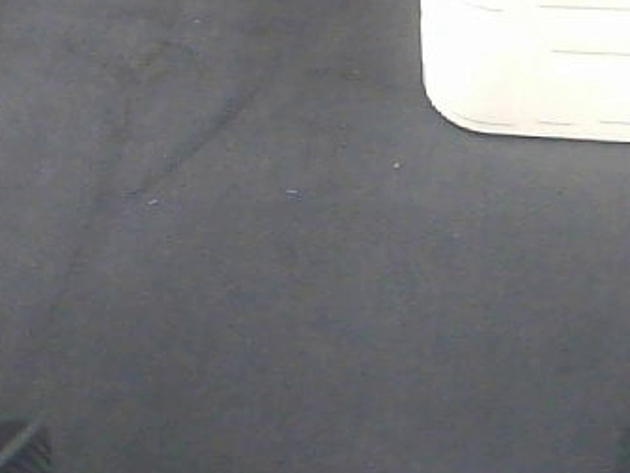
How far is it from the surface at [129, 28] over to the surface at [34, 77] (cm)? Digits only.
5.3

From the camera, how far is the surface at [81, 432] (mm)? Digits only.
354

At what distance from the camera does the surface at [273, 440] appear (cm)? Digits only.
34.7

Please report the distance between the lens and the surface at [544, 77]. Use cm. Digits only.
38.2

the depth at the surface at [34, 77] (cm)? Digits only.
45.8

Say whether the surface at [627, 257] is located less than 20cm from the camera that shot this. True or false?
False.

